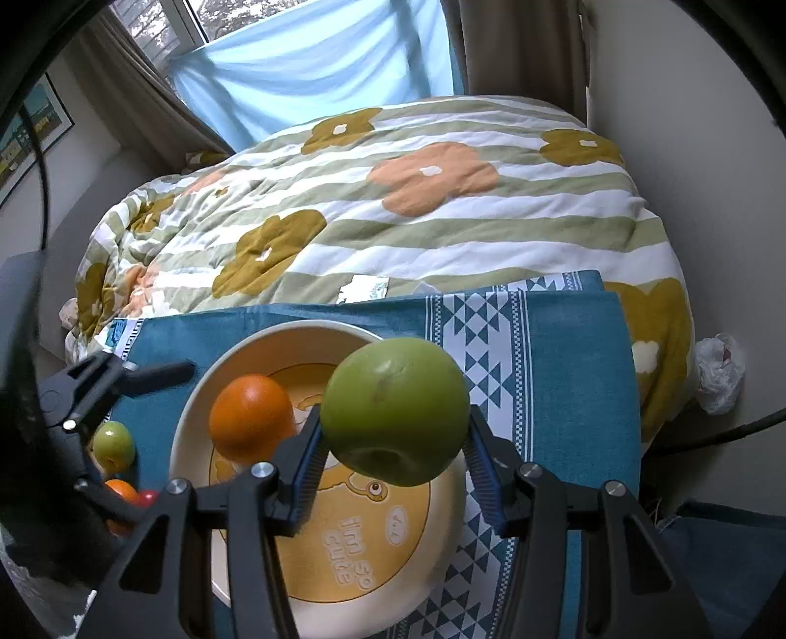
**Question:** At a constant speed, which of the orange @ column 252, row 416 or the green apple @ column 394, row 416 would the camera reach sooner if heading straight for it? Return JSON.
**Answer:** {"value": "the green apple"}

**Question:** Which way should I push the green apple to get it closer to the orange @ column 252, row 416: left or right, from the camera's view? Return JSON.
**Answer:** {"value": "left"}

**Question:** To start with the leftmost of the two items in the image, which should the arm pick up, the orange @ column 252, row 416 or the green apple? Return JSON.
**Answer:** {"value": "the orange"}

